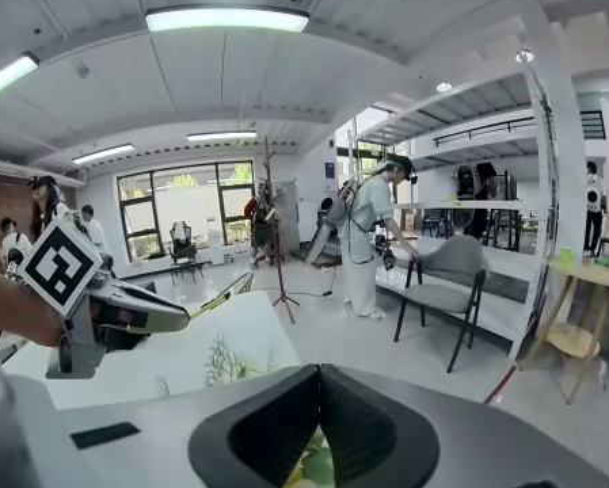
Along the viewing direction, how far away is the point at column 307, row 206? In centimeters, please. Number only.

538.1

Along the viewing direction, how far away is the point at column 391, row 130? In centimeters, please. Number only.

203.1

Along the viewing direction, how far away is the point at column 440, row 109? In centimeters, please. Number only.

141.7

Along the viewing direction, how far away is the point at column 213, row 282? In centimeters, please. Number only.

356.3

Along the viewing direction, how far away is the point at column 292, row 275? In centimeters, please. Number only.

340.4

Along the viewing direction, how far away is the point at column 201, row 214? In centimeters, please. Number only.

515.5

